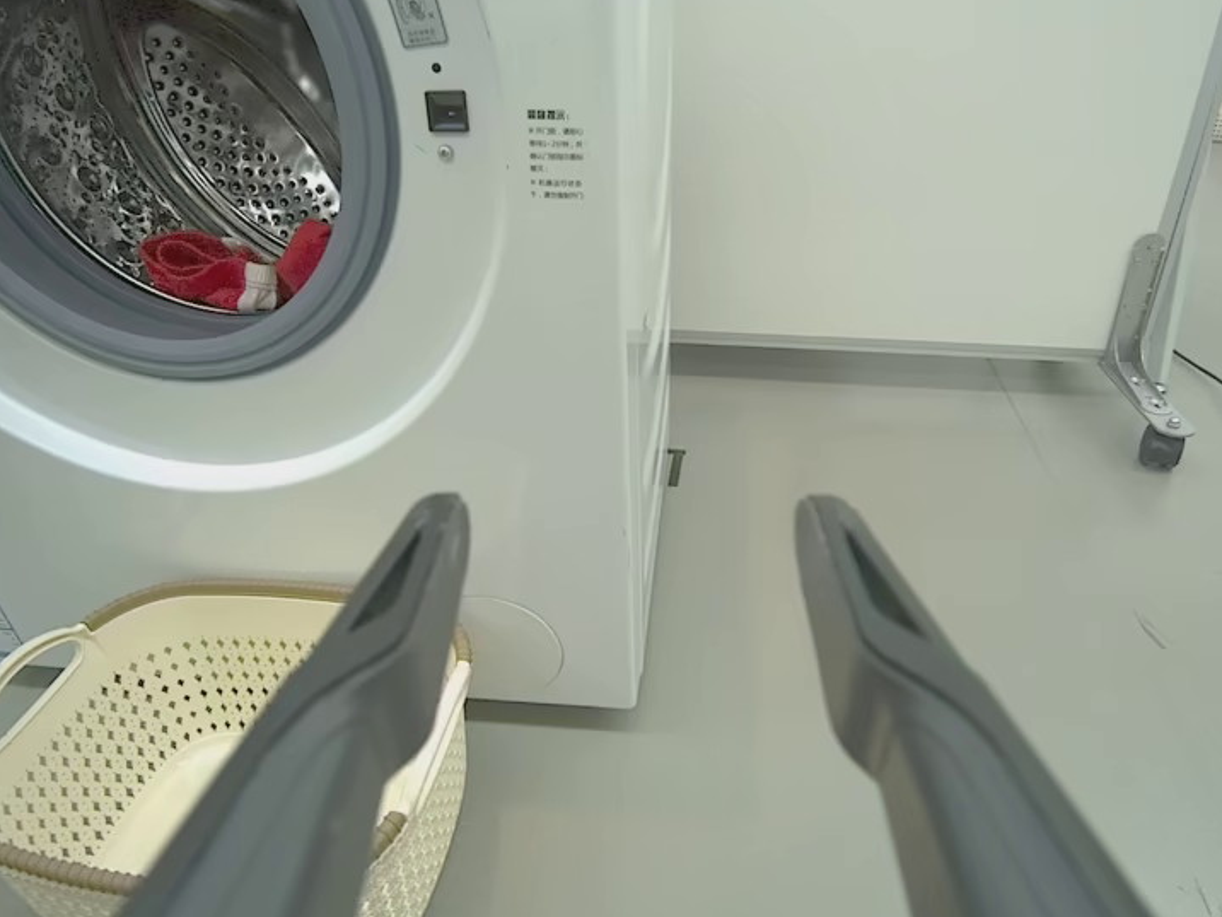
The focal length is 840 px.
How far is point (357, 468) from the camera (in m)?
0.523
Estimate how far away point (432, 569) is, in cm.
8.7
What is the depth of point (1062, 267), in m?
0.979
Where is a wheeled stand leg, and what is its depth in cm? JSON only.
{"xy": [1171, 429], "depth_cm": 89.6}
